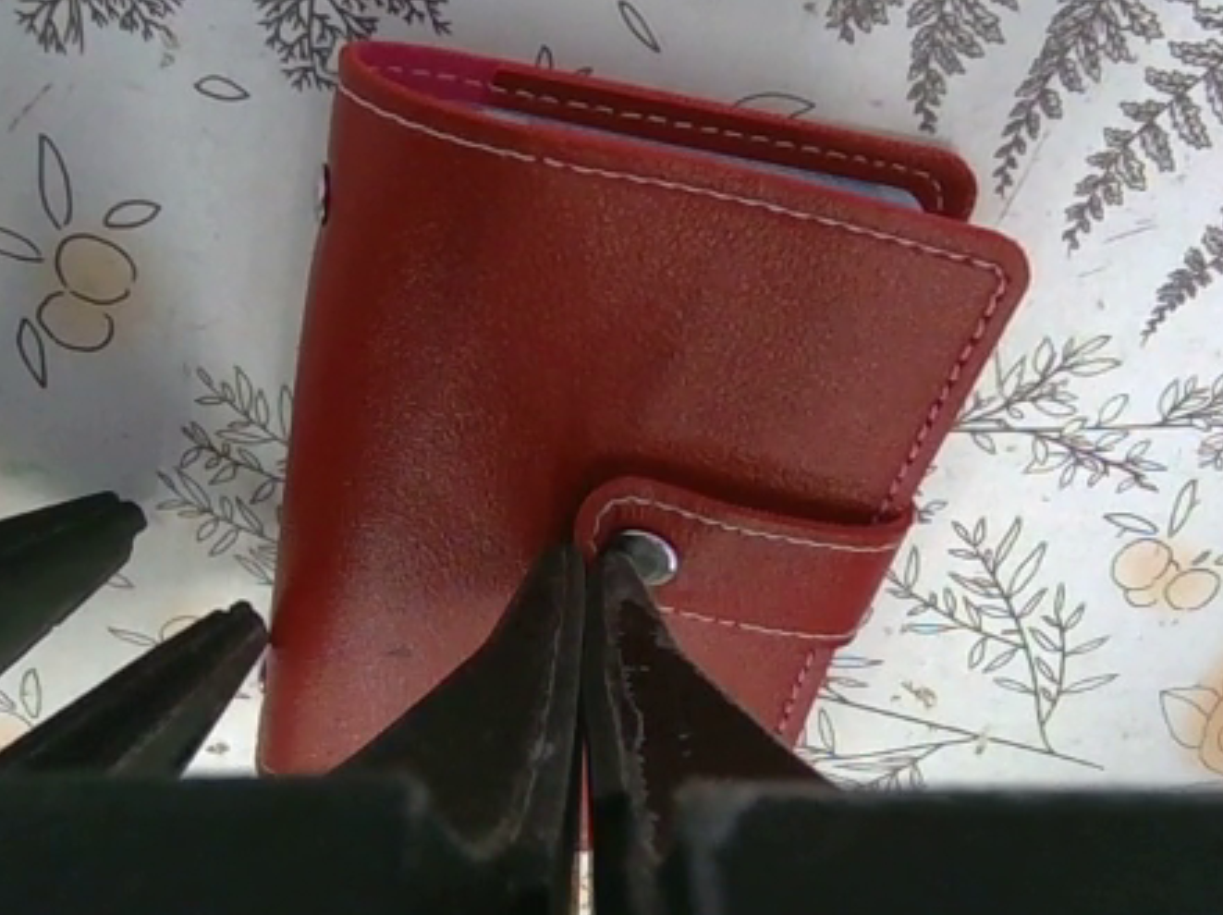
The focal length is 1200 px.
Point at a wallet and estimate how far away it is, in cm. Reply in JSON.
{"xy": [658, 295], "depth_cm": 13.2}
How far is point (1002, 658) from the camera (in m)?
0.185
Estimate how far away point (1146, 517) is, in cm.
17.2
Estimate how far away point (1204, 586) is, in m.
0.180
